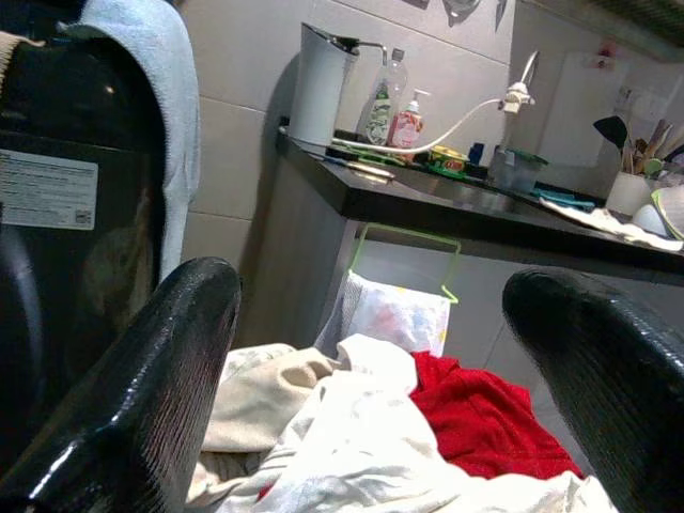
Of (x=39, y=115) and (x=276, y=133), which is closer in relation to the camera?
(x=39, y=115)

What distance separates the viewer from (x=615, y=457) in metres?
0.070

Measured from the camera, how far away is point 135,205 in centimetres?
33.2

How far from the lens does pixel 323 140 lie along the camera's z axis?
99.8cm

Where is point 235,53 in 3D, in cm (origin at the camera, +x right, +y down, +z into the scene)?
(-23.9, -45.9, 101.0)

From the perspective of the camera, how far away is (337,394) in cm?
28.8

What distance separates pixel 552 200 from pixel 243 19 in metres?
0.935

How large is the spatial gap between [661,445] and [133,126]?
337 millimetres

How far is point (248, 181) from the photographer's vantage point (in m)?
1.126

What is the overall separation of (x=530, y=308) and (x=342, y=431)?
0.204 m

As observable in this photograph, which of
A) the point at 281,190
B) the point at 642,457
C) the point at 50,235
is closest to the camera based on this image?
the point at 642,457

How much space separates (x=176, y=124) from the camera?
1.072 feet

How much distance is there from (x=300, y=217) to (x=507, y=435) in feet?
1.917

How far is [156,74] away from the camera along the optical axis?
29.6cm

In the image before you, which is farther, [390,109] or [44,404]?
[390,109]

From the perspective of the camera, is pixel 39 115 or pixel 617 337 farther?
pixel 39 115

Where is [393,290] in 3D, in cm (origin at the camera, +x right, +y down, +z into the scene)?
(8.2, 5.8, 64.1)

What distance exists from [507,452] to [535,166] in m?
1.075

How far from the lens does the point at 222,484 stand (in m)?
0.258

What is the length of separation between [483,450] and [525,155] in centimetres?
106.6

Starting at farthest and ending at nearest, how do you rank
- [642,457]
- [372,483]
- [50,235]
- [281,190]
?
[281,190] → [50,235] → [372,483] → [642,457]

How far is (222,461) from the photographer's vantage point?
0.924 feet

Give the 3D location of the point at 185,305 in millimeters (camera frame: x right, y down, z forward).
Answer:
(-27, 10, 76)
